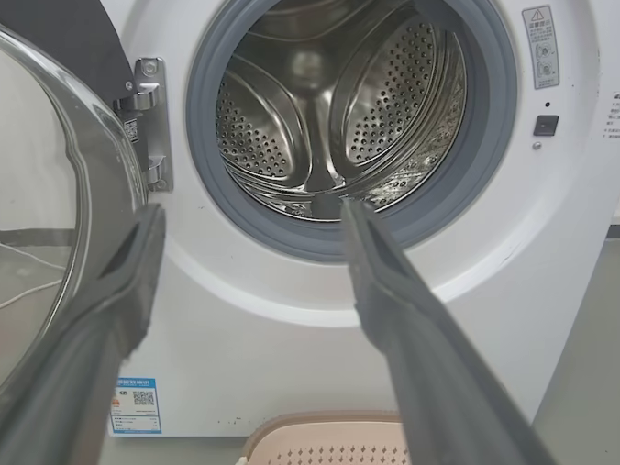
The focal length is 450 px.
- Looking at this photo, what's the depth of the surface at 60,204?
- Its depth is about 28.5 centimetres.
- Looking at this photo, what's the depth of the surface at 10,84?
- Its depth is about 23.5 centimetres.
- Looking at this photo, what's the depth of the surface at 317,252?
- Its depth is about 54.5 centimetres.
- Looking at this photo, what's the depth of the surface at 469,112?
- Its depth is about 50.7 centimetres.
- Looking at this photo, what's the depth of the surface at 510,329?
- Its depth is about 61.2 centimetres.
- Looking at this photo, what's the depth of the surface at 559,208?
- Its depth is about 52.5 centimetres.
